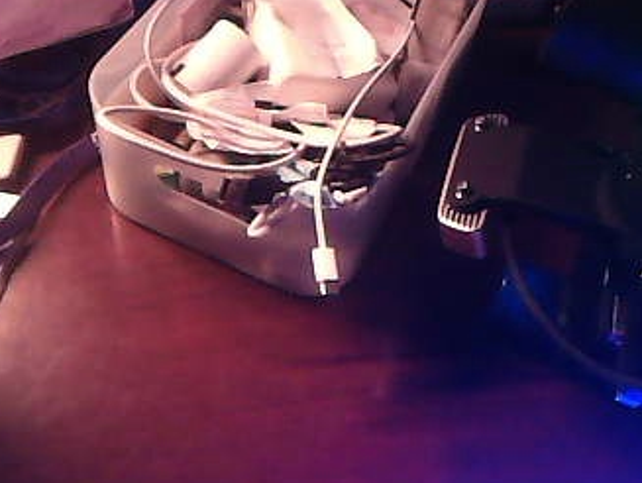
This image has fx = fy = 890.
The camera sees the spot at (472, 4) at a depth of 20.6 inches.
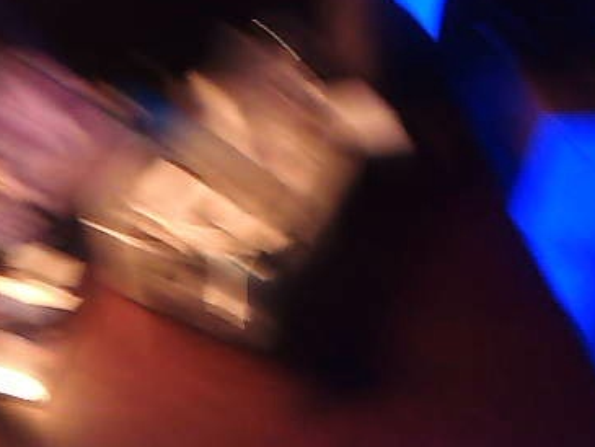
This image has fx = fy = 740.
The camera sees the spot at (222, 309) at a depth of 23.5 inches.
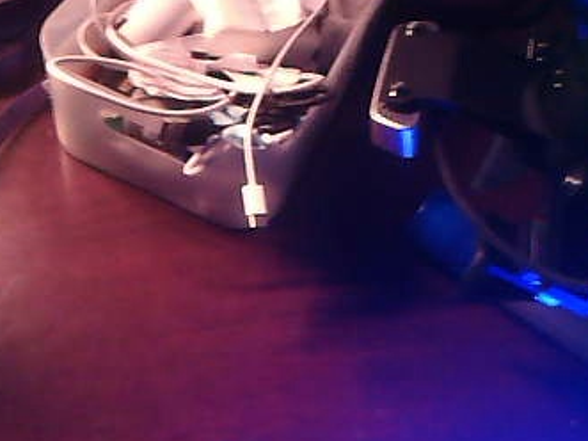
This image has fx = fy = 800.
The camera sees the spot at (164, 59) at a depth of 17.8 inches.
